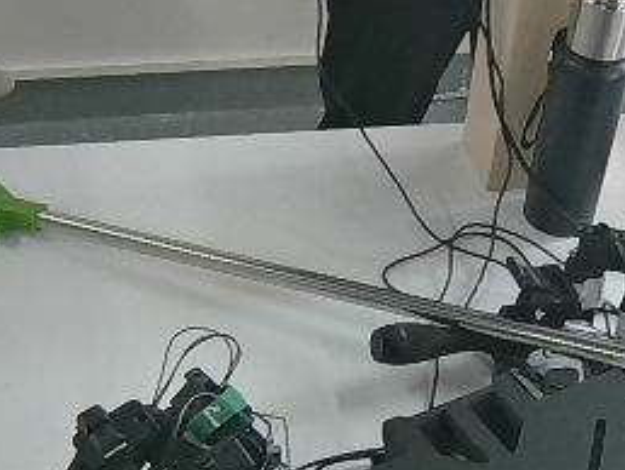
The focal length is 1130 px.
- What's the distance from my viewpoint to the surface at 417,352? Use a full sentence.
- The z-distance from the camera to the surface at 417,352 is 88.1 centimeters.
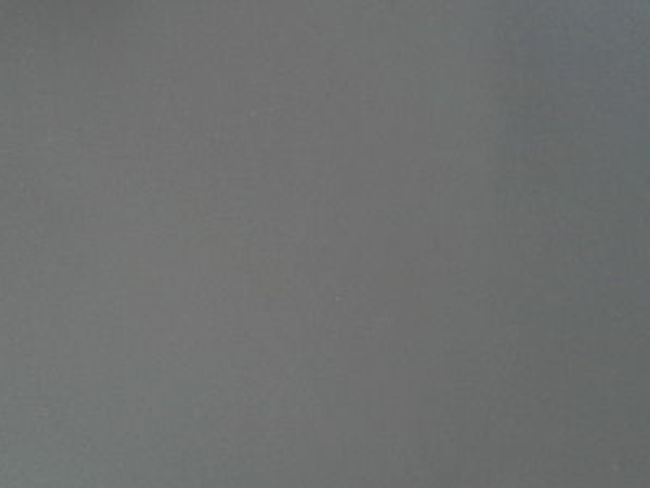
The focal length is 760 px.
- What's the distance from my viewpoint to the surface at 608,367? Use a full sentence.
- The z-distance from the camera to the surface at 608,367 is 30.8 centimeters.
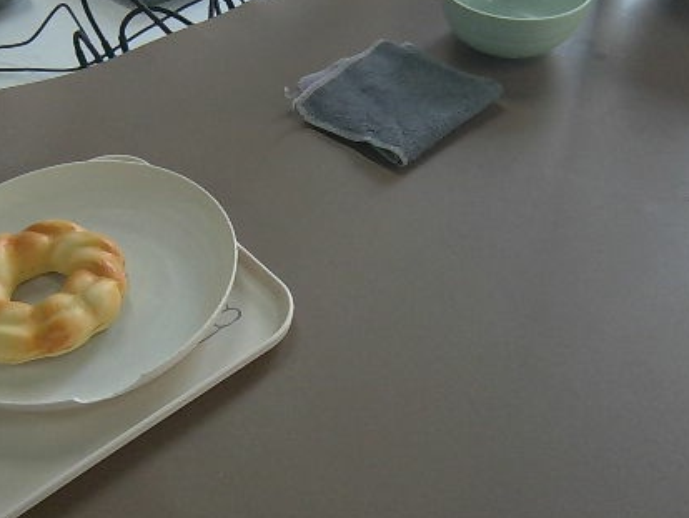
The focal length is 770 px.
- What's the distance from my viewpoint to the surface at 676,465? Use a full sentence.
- The z-distance from the camera to the surface at 676,465 is 40.7 centimeters.
